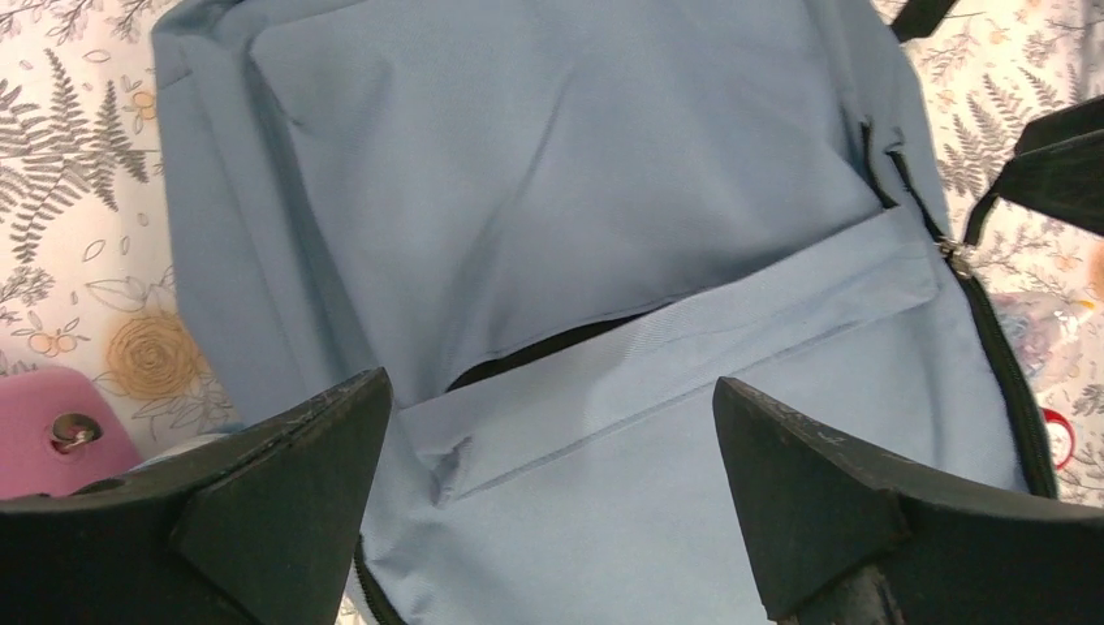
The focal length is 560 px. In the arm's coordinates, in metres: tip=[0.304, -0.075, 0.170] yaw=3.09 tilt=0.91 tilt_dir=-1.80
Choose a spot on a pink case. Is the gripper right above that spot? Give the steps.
Pink case: at (43, 393)
Where the gripper would land: (524, 377)
Offset right in the picture ≈ -0.192 m
Offset up in the picture ≈ -0.013 m
Picture right, in the arm's axes = (cos(yaw), sin(yaw)) = (cos(3.09), sin(3.09)) = (-0.999, 0.052)
Picture up, in the arm's axes = (-sin(yaw), cos(yaw)) = (-0.052, -0.999)
Move = offset right × picture right + offset up × picture up = -0.192 × (-0.999, 0.052) + (-0.013) × (-0.052, -0.999) = (0.192, 0.003) m
Target = tip + move = (0.304, -0.075) + (0.192, 0.003) = (0.496, -0.072) m
Length of the move = √(0.192² + 0.003²) = 0.192 m
Lined up (within 0.02 m)? 0.192 ≥ 0.02, so no
